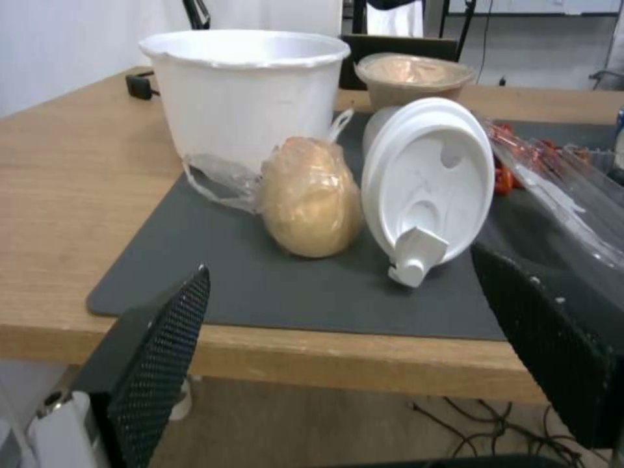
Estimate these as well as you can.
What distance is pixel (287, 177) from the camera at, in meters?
About 0.224 meters
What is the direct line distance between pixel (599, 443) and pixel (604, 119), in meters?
About 0.701 meters
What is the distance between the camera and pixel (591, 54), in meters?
About 2.556 meters
